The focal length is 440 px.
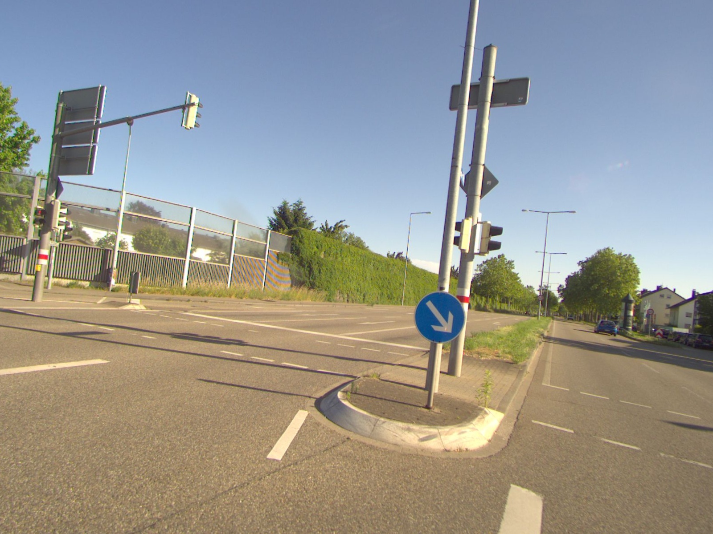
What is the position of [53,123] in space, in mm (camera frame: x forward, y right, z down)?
(13867, -9680, -4395)

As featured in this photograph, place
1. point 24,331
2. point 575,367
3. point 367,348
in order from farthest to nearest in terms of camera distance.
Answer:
point 575,367 > point 367,348 > point 24,331

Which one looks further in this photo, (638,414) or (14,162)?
(14,162)

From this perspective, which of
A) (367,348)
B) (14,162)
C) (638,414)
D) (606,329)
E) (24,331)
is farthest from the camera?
(606,329)

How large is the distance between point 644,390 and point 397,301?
4522 cm

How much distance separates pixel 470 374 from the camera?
8.91 metres

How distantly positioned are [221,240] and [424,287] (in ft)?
144

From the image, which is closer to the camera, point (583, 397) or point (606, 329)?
point (583, 397)

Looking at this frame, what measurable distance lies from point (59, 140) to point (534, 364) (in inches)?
629

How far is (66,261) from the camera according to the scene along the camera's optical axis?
2260cm

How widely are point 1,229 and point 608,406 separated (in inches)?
1159

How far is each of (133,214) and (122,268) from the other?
115 inches

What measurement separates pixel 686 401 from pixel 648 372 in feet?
19.1

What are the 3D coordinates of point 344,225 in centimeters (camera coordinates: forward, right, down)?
(5166, -147, -462)

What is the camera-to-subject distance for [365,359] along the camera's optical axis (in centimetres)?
918

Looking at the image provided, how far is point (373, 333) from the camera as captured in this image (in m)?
15.4

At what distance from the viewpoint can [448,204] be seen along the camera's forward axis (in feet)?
22.4

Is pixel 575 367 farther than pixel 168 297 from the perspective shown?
No

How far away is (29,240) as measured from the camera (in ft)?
72.4

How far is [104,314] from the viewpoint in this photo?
507 inches

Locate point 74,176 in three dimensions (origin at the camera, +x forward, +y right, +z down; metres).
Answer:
(14.02, -9.13, -2.82)

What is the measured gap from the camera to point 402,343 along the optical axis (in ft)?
42.6

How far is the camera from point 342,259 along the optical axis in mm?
44090
